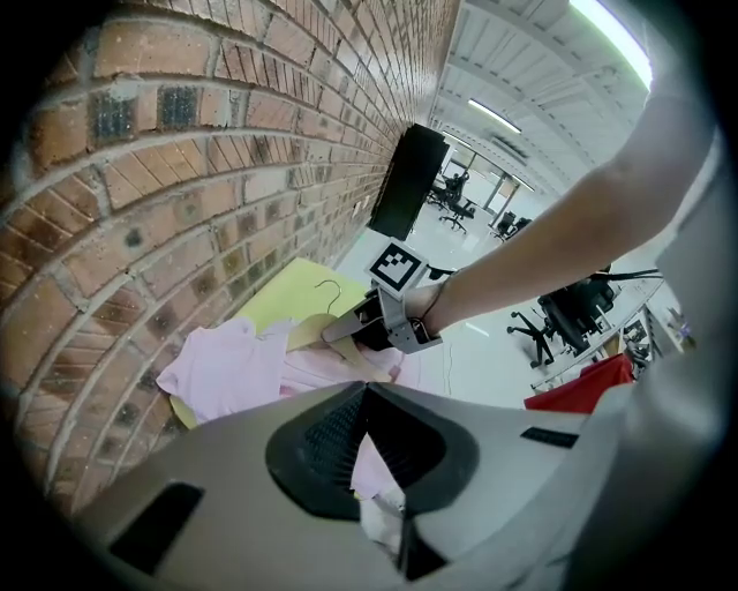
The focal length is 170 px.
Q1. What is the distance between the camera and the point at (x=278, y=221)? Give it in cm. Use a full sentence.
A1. The distance from the camera to the point at (x=278, y=221) is 34.9 centimetres.

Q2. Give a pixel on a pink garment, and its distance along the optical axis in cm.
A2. (x=225, y=371), 21.3 centimetres

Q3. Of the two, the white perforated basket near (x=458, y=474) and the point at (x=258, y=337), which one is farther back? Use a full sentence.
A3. The camera can't see the white perforated basket from here.

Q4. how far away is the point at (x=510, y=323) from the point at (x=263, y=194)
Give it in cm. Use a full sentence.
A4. Measured in 3D, the distance from the point at (x=263, y=194) to the point at (x=510, y=323) is 222.3 centimetres.

